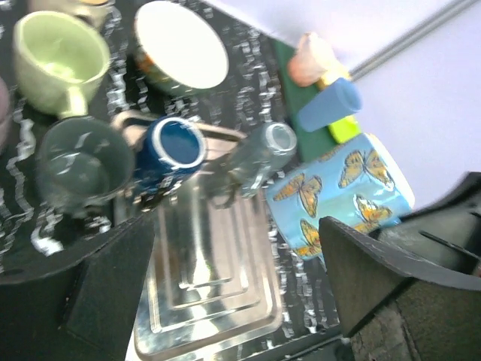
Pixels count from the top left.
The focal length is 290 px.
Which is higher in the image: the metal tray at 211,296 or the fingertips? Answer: the fingertips
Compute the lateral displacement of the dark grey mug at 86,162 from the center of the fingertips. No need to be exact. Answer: 196 millimetres to the left
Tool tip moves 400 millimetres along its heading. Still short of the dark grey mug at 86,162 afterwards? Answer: no
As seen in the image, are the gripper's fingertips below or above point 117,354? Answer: above
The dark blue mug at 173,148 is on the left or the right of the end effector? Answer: left
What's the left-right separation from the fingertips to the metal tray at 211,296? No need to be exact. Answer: 42 millimetres to the left
